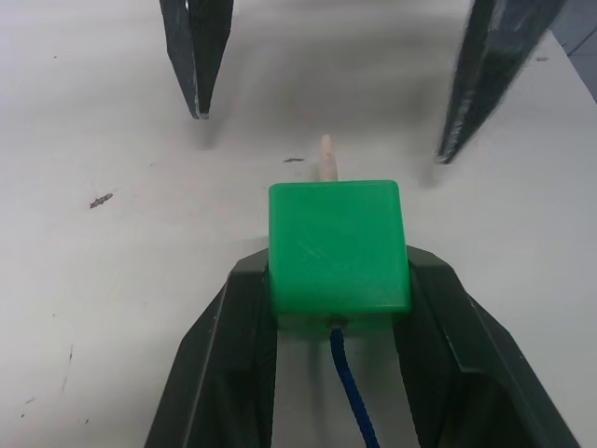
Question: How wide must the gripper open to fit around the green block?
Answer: Maybe 2.8 centimetres.

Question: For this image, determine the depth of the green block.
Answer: Depth: 7.5 centimetres.

